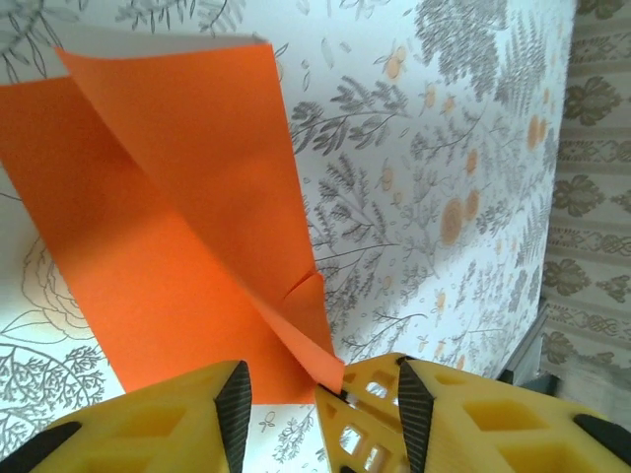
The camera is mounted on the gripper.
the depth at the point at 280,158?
Approximately 16.3cm
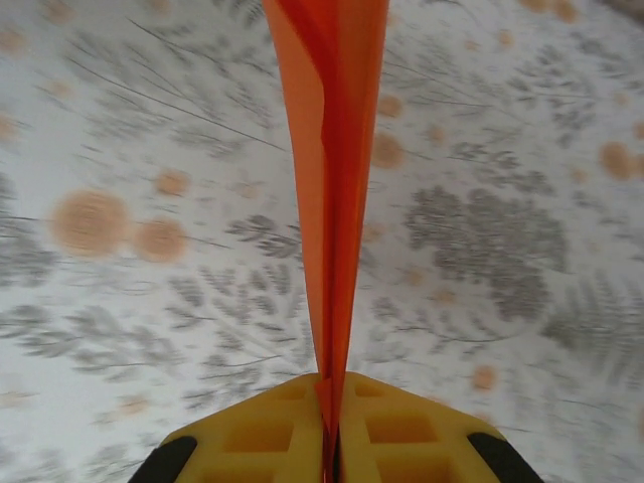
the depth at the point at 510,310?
Approximately 31.0cm
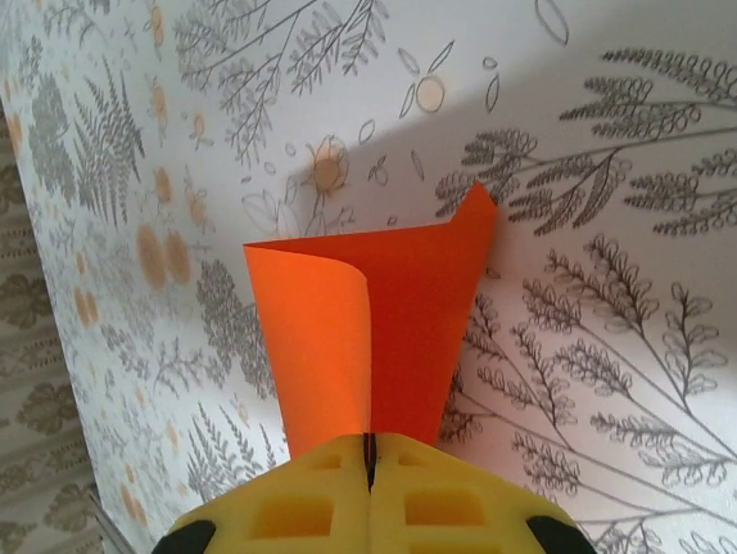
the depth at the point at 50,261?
Approximately 52.2cm
